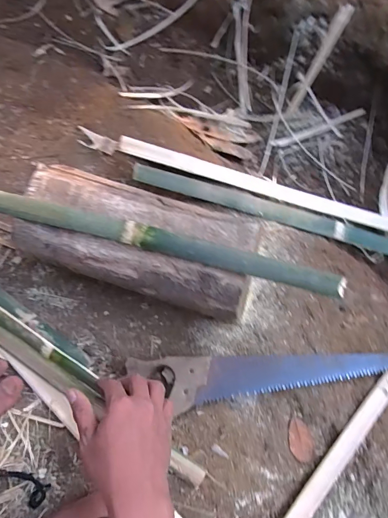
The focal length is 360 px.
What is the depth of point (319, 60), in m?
0.650
